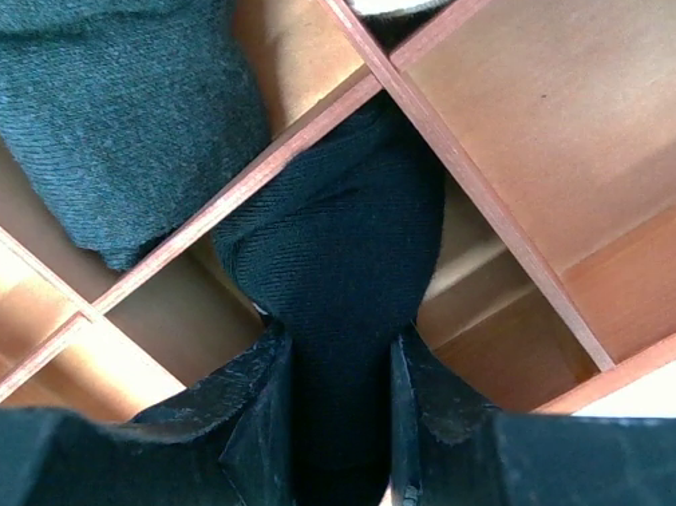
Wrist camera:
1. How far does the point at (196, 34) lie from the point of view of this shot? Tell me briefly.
Roughly 11.2 cm from the viewpoint.
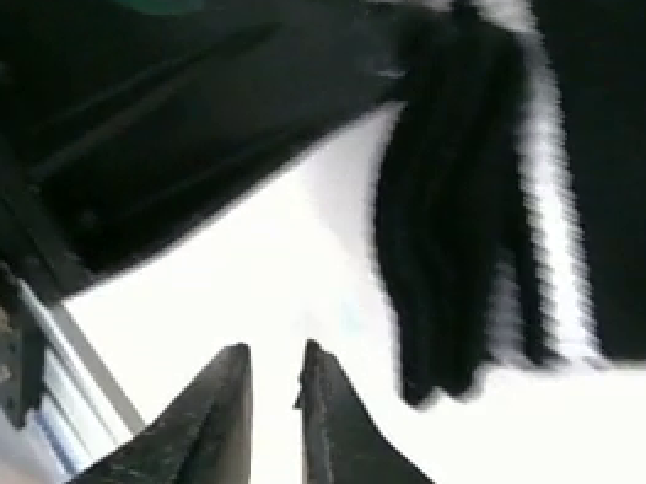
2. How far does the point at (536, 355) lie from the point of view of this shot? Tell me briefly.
Roughly 18.8 cm from the viewpoint.
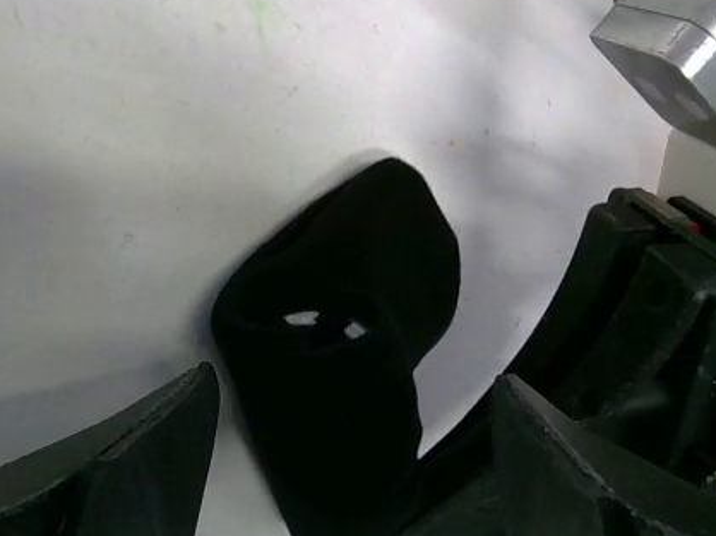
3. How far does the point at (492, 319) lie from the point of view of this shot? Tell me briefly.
Roughly 27.4 cm from the viewpoint.
